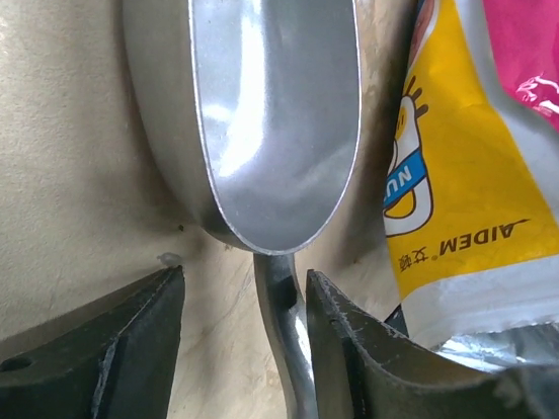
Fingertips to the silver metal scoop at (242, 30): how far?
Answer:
3 inches
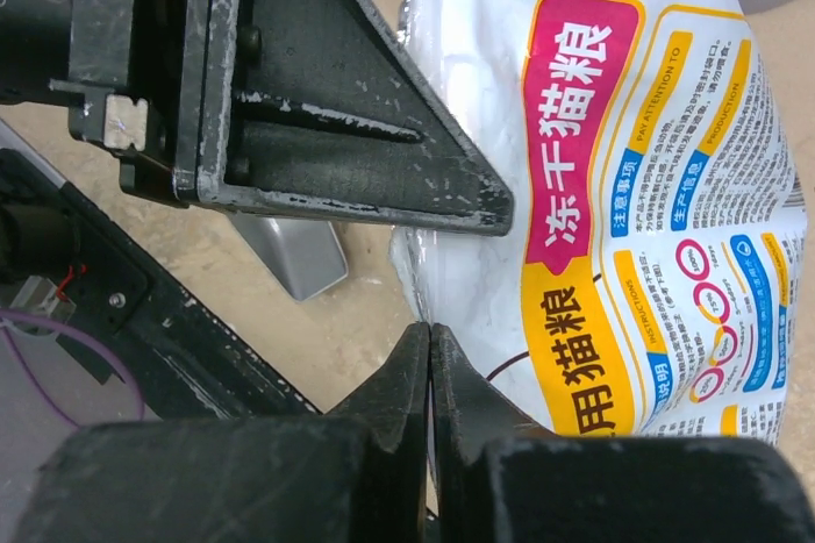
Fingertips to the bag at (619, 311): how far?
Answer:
3 inches
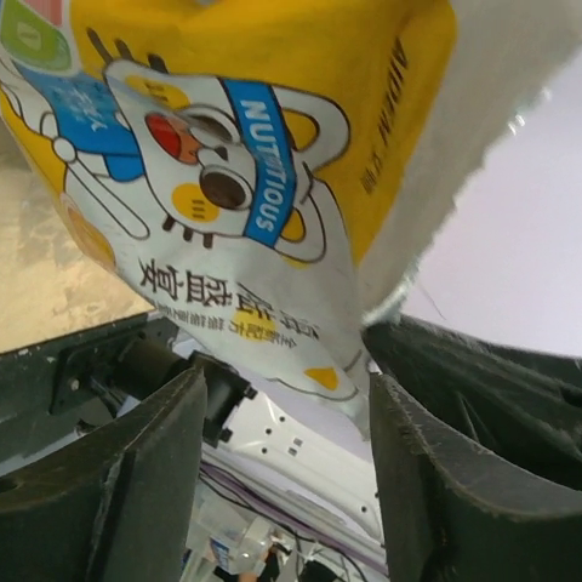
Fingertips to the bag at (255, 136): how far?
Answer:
3 inches
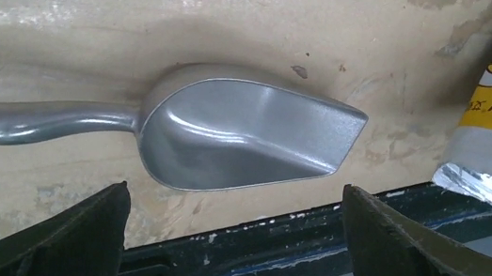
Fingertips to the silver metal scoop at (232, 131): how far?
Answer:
4 inches
